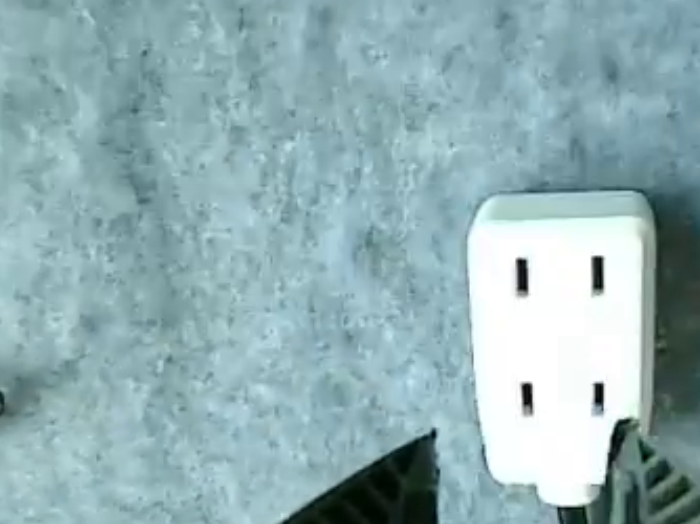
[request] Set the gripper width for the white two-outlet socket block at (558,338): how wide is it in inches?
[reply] 1.1
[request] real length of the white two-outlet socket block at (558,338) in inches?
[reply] 2.1
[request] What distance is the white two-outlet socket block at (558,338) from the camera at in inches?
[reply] 5.9
